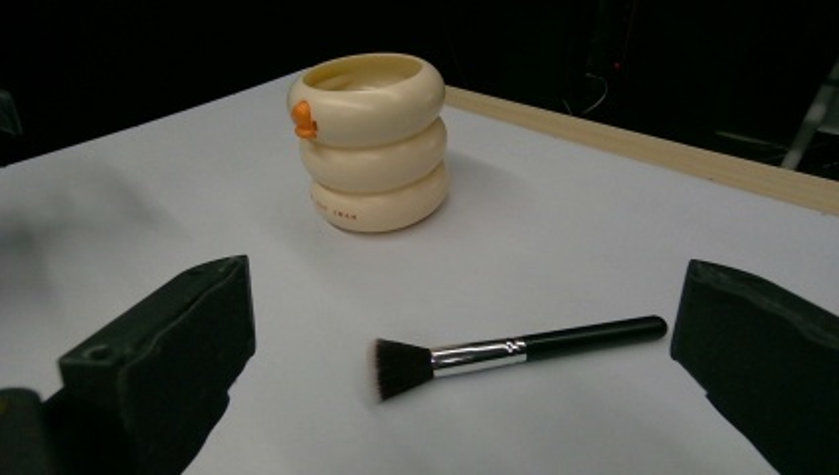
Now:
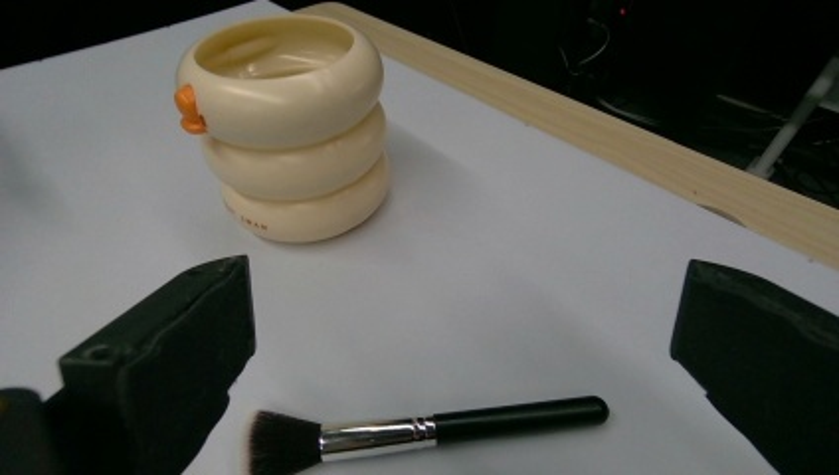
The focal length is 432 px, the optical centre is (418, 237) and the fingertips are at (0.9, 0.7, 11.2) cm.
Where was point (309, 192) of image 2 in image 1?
[388, 185]
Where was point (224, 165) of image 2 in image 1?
[324, 165]
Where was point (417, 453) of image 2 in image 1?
[510, 367]
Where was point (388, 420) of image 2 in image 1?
[486, 341]
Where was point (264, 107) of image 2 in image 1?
[356, 113]
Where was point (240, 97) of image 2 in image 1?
[339, 107]
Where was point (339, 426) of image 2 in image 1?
[446, 348]
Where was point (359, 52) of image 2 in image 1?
[427, 73]
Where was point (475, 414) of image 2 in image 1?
[557, 334]
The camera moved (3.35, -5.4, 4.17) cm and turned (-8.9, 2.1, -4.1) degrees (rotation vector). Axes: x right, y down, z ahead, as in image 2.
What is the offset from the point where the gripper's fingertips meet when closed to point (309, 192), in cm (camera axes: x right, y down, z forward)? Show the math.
Same point in image 1: (388, 185)
Lens distortion: small
Without the rotation = (388, 185) rotated by (8.9, -2.1, 4.1) degrees = (377, 112)
Disparity in y = 112 - 192 = -80 px
Pixels from centre = 112 - 237 = -125 px
Depth = (focal length * move down - pixels from centre * move ahead) / disparity = (432 * (-5.4) - (-125) * 4.17) / (-80) = (-2332.8 - (-521.25)) / (-80) = -1811.55 / (-80) = 22.6 cm
Right of the camera = (x - centre x) * depth / focal length = (309 - 418) * 22.6 / 432 = -5.7 cm
Down from the camera = (y - centre y) * depth / focal length = (192 - 237) * 22.6 / 432 = -2.4 cm
From the fingertips = (right, down, depth) - fingertips = (-5.7, -2.4, 22.6) - (0.9, 0.7, 11.2) = (-6.6, -3.1, 11.4) cm
If I closed now, would that point be between the fingertips? no
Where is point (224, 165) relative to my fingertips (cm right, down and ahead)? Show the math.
Same point in image 1: (324, 165)
Lens distortion: small
Without the rotation = (324, 165) rotated by (8.9, -2.1, 4.1) degrees = (311, 85)
Disparity in x = 311 - 224 = 87 px
Pixels from centre = 311 - 418 = -107 px
Depth = (focal length * move right - pixels from centre * move ahead) / disparity = (432 * 3.35 - (-107) * 4.17) / 87 = (1447.2 - (-446.19)) / 87 = 1893.39 / 87 = 21.8 cm
Right of the camera = (x - centre x) * depth / focal length = (224 - 418) * 21.8 / 432 = -9.8 cm
Down from the camera = (y - centre y) * depth / focal length = (165 - 237) * 21.8 / 432 = -3.6 cm
From the fingertips = (right, down, depth) - fingertips = (-9.8, -3.6, 21.8) - (0.9, 0.7, 11.2) = (-10.7, -4.3, 10.6) cm
If I closed now, would that point be between the fingertips? no
